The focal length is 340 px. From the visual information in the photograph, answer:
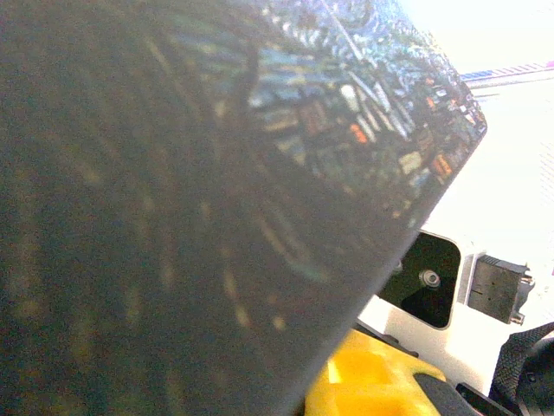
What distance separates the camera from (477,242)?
135 millimetres

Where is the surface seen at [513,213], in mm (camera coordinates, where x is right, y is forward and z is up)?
(473, 658, -9)

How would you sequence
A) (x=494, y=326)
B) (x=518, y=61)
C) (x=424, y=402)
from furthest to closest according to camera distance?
(x=518, y=61) → (x=494, y=326) → (x=424, y=402)

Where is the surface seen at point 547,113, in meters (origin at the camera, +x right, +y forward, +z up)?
(0.550, 0.671, 0.190)

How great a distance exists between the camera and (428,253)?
0.144 meters

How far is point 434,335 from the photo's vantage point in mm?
151

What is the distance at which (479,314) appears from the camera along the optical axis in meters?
0.136

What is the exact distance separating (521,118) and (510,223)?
222 mm

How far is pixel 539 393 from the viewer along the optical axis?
0.172 m

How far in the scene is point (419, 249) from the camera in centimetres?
14.8

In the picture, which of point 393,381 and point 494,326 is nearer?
point 393,381

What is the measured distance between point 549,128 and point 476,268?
72.9cm

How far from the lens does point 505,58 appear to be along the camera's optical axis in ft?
2.142

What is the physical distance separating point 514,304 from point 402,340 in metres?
0.054

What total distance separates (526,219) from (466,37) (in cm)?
36.1

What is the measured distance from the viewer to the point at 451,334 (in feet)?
0.476

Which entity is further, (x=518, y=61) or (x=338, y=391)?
(x=518, y=61)

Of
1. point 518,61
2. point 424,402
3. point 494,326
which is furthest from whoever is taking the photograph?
point 518,61

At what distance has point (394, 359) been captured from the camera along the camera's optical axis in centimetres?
6.7

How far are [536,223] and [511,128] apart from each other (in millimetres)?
202

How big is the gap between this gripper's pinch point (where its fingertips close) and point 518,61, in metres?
0.804

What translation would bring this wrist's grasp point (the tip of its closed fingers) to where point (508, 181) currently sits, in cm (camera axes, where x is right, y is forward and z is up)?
(47.5, 58.3, 9.1)

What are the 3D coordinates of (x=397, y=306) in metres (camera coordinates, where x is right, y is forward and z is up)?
(0.061, 0.163, -0.047)

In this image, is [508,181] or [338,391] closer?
[338,391]

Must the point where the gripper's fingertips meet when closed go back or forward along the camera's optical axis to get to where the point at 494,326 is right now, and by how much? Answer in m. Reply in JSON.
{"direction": "forward", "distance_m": 0.041}

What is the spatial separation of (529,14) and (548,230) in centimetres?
37.8
